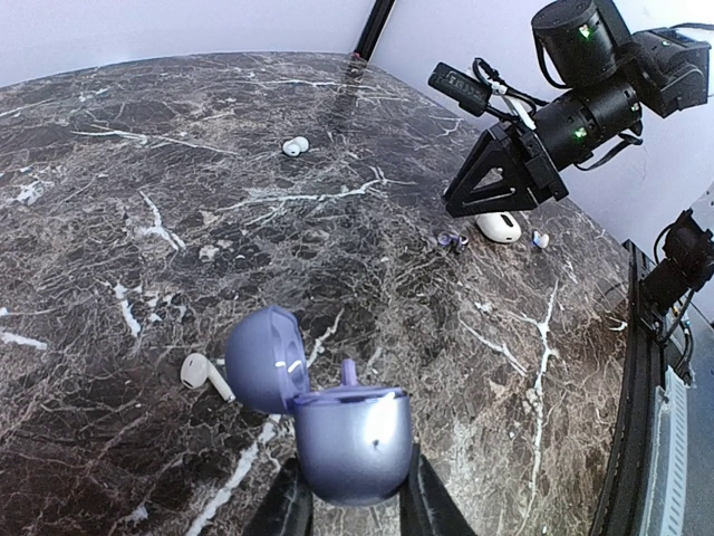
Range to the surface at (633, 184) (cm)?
58.2 centimetres
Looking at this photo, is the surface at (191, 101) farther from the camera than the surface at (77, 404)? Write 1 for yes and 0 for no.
1
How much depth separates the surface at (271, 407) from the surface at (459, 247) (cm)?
27.3 centimetres
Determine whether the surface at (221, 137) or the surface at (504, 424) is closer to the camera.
the surface at (504, 424)
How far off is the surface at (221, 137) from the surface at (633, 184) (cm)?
71.3 centimetres
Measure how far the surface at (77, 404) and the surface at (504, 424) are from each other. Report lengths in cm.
25.7 centimetres
